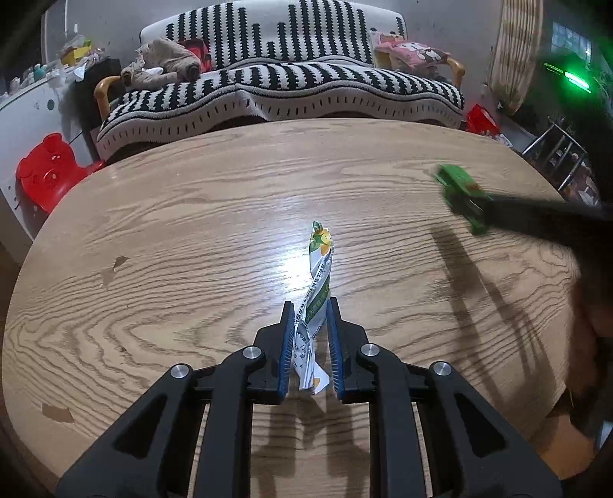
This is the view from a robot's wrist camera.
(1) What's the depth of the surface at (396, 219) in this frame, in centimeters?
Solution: ~22.4 cm
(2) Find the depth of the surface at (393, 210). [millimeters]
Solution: ~233 mm
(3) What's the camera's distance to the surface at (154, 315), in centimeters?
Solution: ~15.4 cm
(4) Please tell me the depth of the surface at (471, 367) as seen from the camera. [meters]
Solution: ~0.128 m
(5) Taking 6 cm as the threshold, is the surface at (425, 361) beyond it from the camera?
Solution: yep
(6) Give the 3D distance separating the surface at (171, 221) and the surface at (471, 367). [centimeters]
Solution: ~30.6 cm
